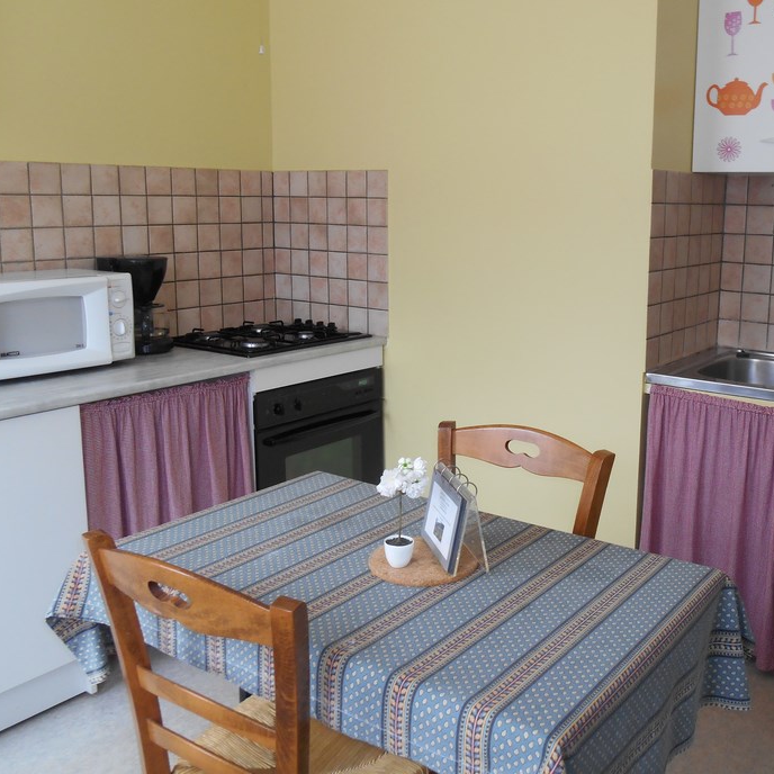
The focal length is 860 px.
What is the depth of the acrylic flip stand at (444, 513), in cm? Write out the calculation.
Edge pixels: (437, 463), (454, 575)
True size: about 20.0 cm
Apparent size = sqrt((454 - 437)^2 + (575 - 463)^2) = 113 px
Distance = focal length * true size / apparent size = 860 * 20.0 / 113 = 152.2 cm
